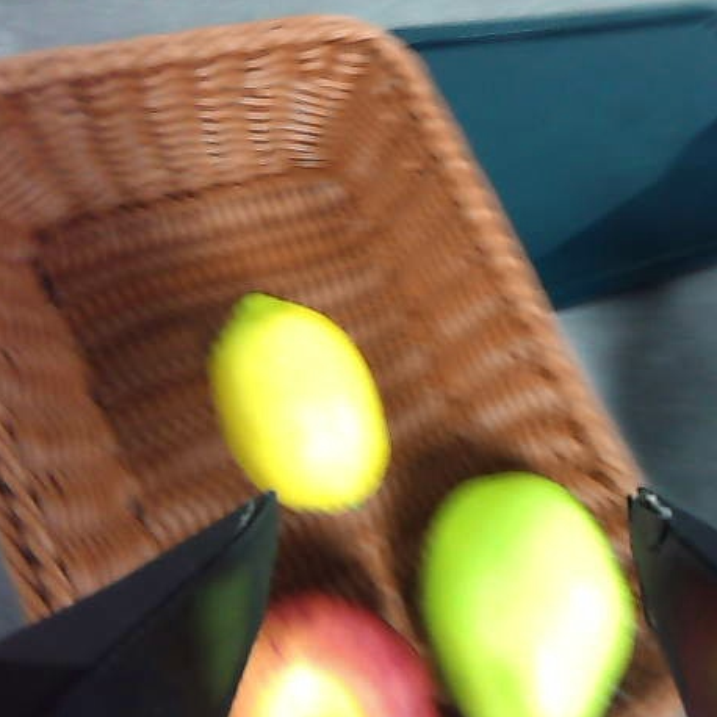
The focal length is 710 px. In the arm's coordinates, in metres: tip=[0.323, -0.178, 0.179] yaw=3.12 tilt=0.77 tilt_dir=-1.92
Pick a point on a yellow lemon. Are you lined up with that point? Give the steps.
Yellow lemon: at (299, 404)
Where the gripper would land if it went straight down: (334, 581)
Offset right in the picture: about -0.023 m
Offset up in the picture: about 0.052 m
Picture right, in the arm's axes = (cos(yaw), sin(yaw)) = (cos(3.12), sin(3.12)) = (-1.000, 0.022)
Picture up, in the arm's axes = (-sin(yaw), cos(yaw)) = (-0.022, -1.000)
Move = offset right * picture right + offset up * picture up = -0.023 * (-1.000, 0.022) + 0.052 * (-0.022, -1.000) = (0.022, -0.053) m
Goal = tip + move = (0.323, -0.178) + (0.022, -0.053) = (0.345, -0.231) m
Length of the move = sqrt(0.022^2 + (-0.053)^2) = 0.057 m
Lined up (within 0.02 m)? 0.057 >= 0.02, so no
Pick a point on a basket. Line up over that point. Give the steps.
Basket: at (133, 246)
Where the gripper would land if it went straight down: (334, 581)
Offset right in the picture: about -0.089 m
Offset up in the picture: about 0.128 m
Picture right, in the arm's axes = (cos(yaw), sin(yaw)) = (cos(3.12), sin(3.12)) = (-1.000, 0.022)
Picture up, in the arm's axes = (-sin(yaw), cos(yaw)) = (-0.022, -1.000)
Move = offset right * picture right + offset up * picture up = -0.089 * (-1.000, 0.022) + 0.128 * (-0.022, -1.000) = (0.086, -0.130) m
Goal = tip + move = (0.323, -0.178) + (0.086, -0.130) = (0.409, -0.308) m
Length of the move = sqrt(0.086^2 + (-0.130)^2) = 0.156 m
Lined up to begin with (within 0.02 m)? 0.156 >= 0.02, so no
